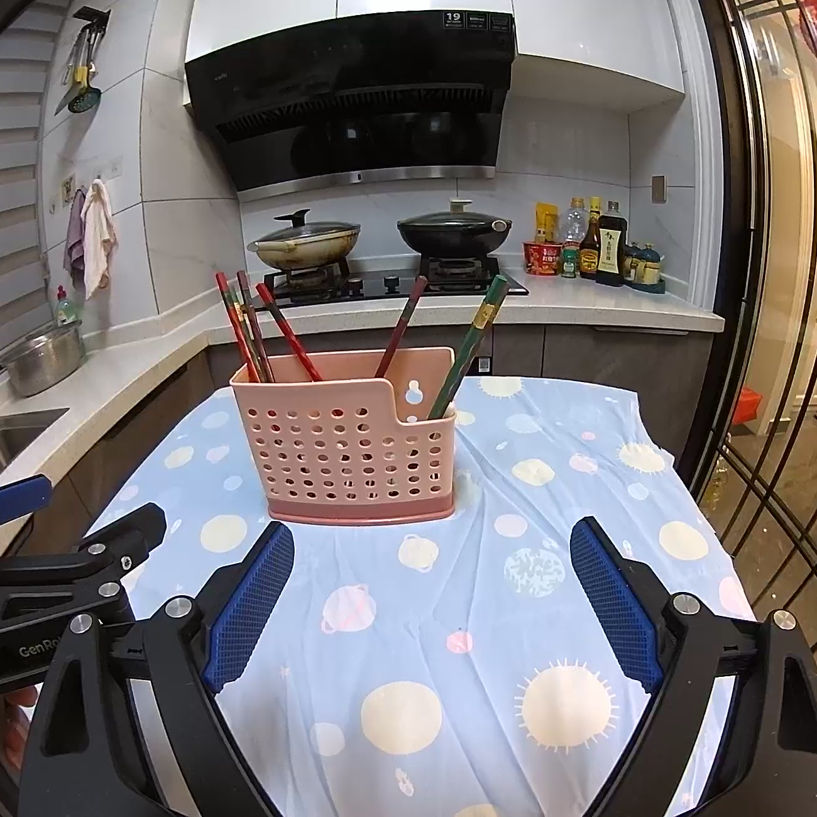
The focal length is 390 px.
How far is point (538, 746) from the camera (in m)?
0.173
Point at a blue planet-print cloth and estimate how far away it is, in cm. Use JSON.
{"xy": [429, 668], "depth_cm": 23.0}
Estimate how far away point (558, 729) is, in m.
0.182
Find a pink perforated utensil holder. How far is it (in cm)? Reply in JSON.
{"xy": [338, 455], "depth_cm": 31.8}
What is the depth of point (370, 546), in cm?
33.2
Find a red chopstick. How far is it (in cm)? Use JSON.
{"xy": [261, 290], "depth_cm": 30.4}
